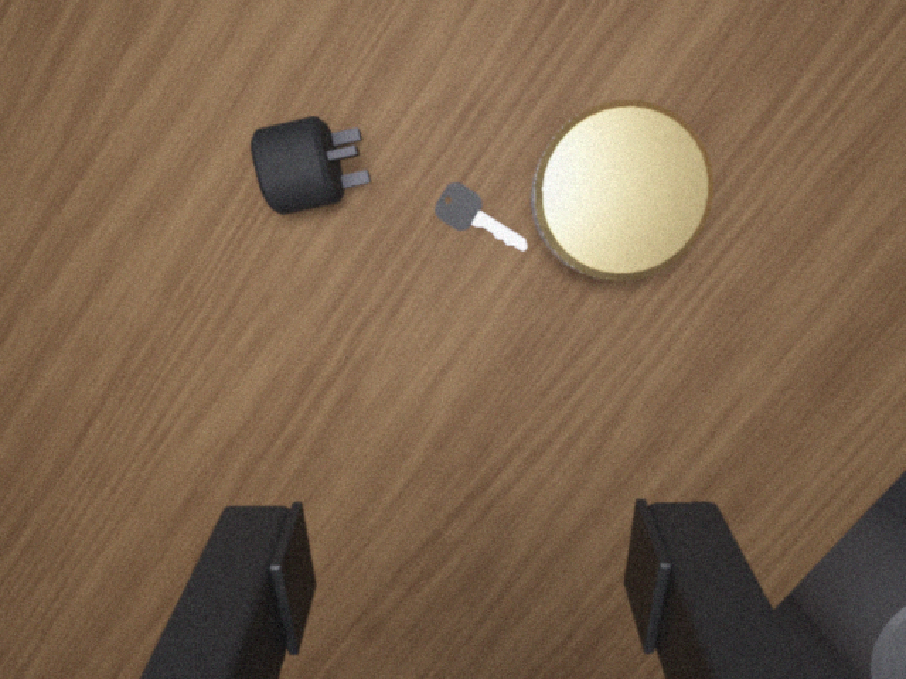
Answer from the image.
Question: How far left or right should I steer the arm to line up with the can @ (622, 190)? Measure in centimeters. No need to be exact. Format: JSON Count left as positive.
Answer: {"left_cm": -8}

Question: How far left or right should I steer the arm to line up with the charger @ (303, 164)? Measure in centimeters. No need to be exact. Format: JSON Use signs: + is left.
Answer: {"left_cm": 8}

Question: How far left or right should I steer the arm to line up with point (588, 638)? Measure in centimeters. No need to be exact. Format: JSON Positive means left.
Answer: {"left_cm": -8}

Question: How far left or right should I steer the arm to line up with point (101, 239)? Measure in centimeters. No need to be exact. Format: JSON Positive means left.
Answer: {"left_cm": 21}

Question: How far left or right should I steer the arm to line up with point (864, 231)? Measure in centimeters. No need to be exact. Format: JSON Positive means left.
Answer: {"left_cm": -21}

